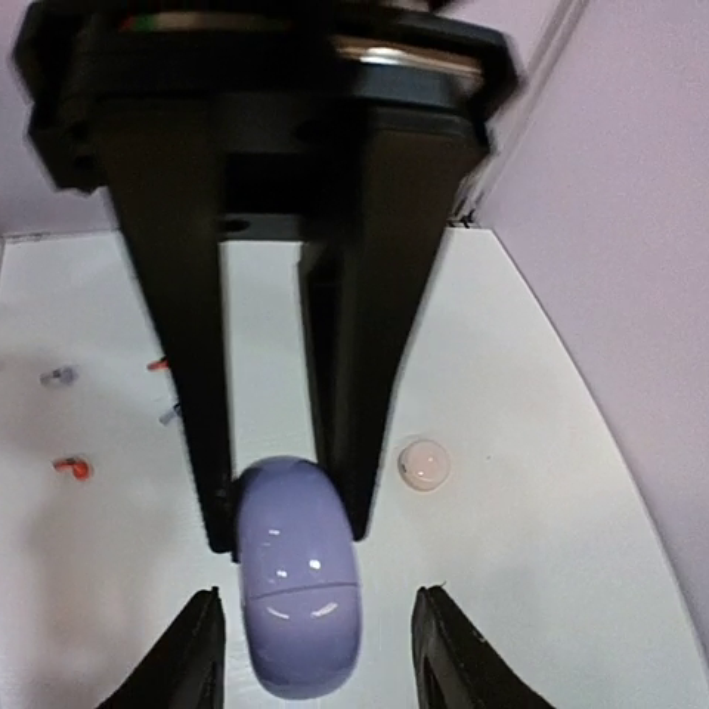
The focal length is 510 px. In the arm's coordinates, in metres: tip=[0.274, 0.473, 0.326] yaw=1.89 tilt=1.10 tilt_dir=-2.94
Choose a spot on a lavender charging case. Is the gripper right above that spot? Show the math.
Lavender charging case: at (302, 606)
Spot straight below the gripper: (318, 612)
Error right in the picture ≈ -0.008 m
Error up in the picture ≈ -0.003 m
Picture right, in the arm's axes = (cos(yaw), sin(yaw)) = (cos(1.89), sin(1.89)) = (-0.314, 0.949)
Picture up, in the arm's axes = (-sin(yaw), cos(yaw)) = (-0.949, -0.314)
Move = error right × picture right + error up × picture up = -0.008 × (-0.314, 0.949) + (-0.003) × (-0.949, -0.314) = (0.005, -0.007) m
Target = tip + move = (0.274, 0.473) + (0.005, -0.007) = (0.279, 0.466) m
Distance to move = √(0.005² + (-0.007)²) = 0.009 m
Lined up (within 0.02 m)? 0.009 < 0.02, so yes
